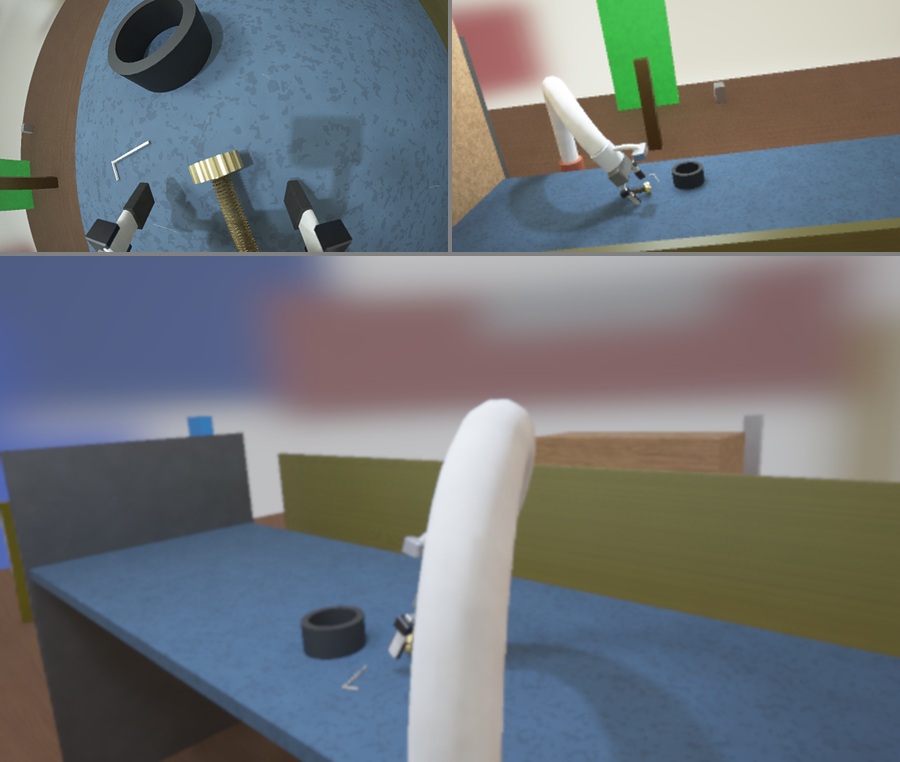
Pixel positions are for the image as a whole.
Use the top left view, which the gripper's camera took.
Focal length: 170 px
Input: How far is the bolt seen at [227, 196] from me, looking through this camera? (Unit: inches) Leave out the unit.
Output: 4.4
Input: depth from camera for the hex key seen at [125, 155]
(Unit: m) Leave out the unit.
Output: 0.162
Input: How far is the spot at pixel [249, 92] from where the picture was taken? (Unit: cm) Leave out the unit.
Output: 14.7
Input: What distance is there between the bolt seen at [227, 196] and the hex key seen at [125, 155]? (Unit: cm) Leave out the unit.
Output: 11.9
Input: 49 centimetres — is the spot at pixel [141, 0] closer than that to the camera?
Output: yes
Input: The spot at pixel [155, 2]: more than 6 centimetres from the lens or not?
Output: yes
